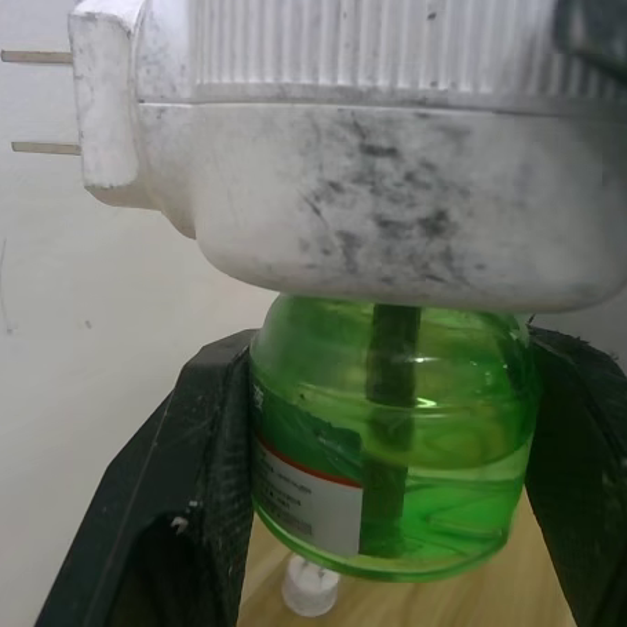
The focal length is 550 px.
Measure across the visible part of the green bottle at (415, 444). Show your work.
Physical size: about 3.7 cm
Endpoints: (253, 430), (528, 454)
Size in the image = sqrt((528 - 253)^2 + (454 - 430)^2) = 276 px
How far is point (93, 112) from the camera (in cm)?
6.9
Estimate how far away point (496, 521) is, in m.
0.07
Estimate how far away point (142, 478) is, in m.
0.06
